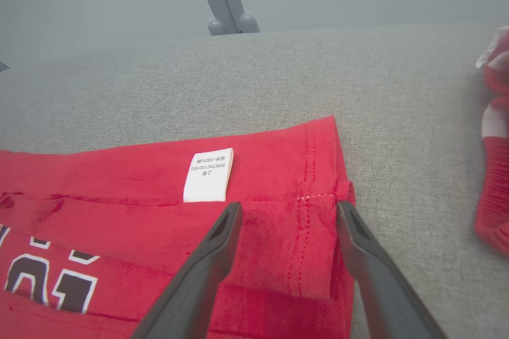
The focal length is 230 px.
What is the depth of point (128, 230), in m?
0.135
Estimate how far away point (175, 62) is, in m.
0.238
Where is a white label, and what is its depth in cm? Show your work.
Location: (208, 175)
Edge pixels: (203, 201), (213, 151)
Apparent span = √((213 − 203)² + (201 − 151)²) = 51 px
Real span ≈ 3.1 cm
Depth = focal length × real span / apparent span = 230 × 3.1 / 51 = 14.0 cm
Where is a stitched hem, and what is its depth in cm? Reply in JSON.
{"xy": [309, 197], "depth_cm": 11.3}
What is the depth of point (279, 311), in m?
0.106
